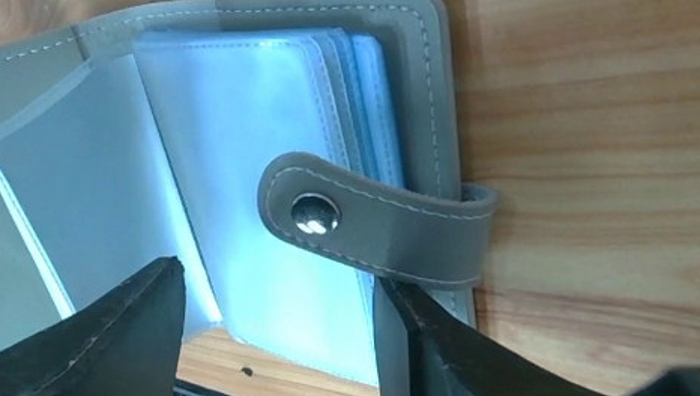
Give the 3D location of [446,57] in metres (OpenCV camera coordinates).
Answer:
(0.018, -0.027, 0.123)

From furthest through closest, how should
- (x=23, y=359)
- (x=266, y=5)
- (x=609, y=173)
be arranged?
(x=266, y=5) > (x=609, y=173) > (x=23, y=359)

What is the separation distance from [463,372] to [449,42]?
66mm

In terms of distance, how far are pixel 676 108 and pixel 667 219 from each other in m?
0.02

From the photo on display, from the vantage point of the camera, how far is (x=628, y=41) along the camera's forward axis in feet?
0.35

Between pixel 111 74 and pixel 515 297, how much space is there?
0.11 m

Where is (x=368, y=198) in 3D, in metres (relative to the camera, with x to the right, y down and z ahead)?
(0.003, 0.000, 0.122)

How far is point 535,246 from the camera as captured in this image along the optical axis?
13.7 centimetres

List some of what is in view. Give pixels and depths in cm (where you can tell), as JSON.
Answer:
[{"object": "snap strap", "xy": [355, 216], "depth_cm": 12.4}, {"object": "clear sleeves", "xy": [250, 155]}]

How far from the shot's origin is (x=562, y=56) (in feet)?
0.38

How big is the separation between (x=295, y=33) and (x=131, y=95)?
0.185 feet

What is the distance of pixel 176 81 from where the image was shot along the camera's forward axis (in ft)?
0.49

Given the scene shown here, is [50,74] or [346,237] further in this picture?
[50,74]

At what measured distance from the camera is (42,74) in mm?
153

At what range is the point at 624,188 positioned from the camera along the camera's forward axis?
12.1 centimetres

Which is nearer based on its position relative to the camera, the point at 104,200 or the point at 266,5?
the point at 266,5

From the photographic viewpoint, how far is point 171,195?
177mm

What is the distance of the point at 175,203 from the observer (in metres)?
0.18
